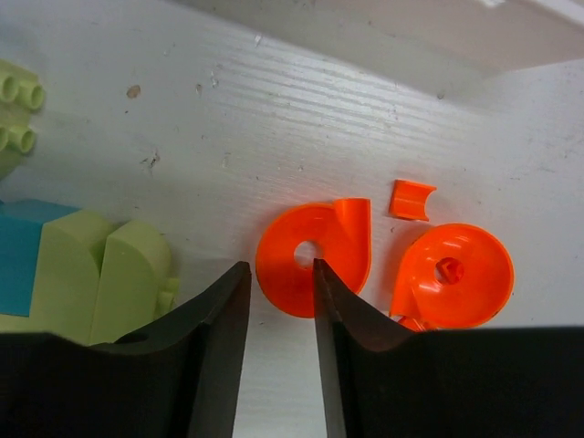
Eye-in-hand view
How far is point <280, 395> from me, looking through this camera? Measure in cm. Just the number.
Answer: 17.5
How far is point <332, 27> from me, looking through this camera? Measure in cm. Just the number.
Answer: 14.7
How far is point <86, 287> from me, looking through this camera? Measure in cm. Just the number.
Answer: 11.9
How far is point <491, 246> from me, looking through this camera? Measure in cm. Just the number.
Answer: 15.5
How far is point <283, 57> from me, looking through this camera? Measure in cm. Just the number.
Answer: 14.5
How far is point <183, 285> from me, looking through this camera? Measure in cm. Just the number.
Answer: 15.5
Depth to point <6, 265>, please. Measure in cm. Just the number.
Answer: 11.3
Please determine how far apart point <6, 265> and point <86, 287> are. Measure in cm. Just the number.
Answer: 2.4
